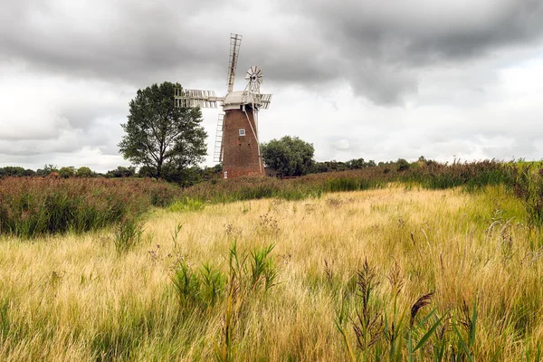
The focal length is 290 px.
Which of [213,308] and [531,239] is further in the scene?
[531,239]

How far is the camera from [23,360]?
4.81ft

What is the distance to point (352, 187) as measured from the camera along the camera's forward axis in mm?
14648

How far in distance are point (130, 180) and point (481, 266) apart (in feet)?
58.9

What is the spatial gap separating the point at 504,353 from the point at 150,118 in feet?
112

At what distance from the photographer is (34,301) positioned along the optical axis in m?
2.09

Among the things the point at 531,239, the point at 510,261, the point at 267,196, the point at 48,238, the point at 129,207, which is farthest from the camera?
the point at 267,196

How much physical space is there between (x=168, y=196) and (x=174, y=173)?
18.4 meters

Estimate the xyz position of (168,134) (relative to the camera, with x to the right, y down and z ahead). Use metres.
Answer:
(-11.26, -5.11, 32.19)

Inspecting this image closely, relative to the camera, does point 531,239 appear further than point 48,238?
No

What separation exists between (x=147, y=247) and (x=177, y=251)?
0.56 m

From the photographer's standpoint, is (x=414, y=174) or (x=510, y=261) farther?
(x=414, y=174)

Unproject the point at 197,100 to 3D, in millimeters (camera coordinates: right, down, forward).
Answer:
(-8661, -9405, 34469)

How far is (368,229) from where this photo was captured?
15.3ft

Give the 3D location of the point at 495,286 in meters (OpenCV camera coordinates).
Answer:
(1.58, 0.75, 2.07)

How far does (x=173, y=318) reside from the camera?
200 centimetres

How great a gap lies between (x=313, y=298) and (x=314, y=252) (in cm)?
124

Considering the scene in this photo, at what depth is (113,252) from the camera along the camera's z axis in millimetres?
3691

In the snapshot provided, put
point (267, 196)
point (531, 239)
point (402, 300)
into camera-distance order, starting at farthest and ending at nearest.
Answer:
point (267, 196) → point (531, 239) → point (402, 300)

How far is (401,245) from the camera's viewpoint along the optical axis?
142 inches

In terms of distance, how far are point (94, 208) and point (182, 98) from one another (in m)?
28.8

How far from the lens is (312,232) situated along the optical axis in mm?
4578

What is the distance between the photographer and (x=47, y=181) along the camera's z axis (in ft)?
23.9
